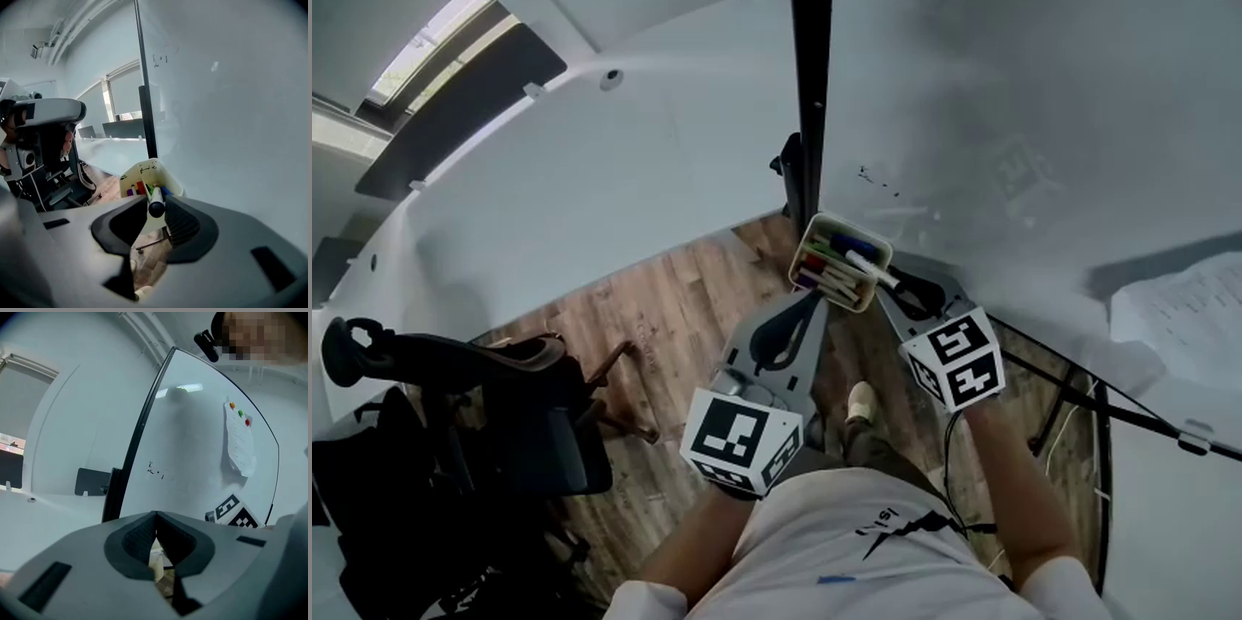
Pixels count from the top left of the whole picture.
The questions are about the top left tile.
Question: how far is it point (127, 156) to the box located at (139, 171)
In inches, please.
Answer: About 23.6 in apart.

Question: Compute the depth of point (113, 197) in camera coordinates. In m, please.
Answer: 1.281 m.

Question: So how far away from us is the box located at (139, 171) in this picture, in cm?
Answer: Its depth is about 22.3 cm.

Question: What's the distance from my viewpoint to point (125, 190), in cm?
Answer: The depth is 21.6 cm.

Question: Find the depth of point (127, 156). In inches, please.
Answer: It's 31.1 in away.

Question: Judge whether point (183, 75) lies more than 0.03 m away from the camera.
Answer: Yep

